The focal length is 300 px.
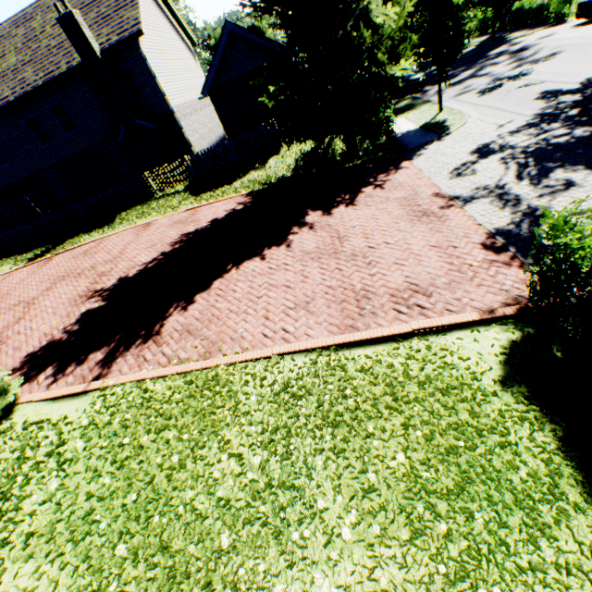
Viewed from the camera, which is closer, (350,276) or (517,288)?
(517,288)

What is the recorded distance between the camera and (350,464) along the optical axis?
3662mm

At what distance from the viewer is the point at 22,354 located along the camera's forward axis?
7785 millimetres

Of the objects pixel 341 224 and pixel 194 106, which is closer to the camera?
pixel 341 224

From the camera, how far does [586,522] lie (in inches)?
112

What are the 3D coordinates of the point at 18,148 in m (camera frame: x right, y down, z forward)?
(-17.92, -9.51, 19.08)

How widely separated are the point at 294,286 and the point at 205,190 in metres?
11.5

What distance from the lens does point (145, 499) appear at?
3885 millimetres

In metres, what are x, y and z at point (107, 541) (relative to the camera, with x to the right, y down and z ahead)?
(-2.34, 3.06, 3.68)

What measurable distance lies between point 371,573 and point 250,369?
319 centimetres

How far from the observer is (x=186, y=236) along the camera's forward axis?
37.1 feet

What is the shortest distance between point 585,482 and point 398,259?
478 centimetres

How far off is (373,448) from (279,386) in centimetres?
171

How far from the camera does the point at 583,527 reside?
9.23 feet

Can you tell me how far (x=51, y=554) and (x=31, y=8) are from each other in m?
29.2

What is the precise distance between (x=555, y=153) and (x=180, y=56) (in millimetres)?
23753

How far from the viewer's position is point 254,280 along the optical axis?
7.61 meters

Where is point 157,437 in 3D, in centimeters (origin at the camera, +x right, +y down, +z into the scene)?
(-216, 220, 462)

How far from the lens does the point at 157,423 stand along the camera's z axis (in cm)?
489

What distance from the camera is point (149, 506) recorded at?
12.5ft

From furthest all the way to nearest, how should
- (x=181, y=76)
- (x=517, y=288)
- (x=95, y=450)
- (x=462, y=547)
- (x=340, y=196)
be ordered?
1. (x=181, y=76)
2. (x=340, y=196)
3. (x=517, y=288)
4. (x=95, y=450)
5. (x=462, y=547)

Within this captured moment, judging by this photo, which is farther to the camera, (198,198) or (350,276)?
(198,198)

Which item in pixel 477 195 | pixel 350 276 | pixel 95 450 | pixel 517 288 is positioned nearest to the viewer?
pixel 95 450
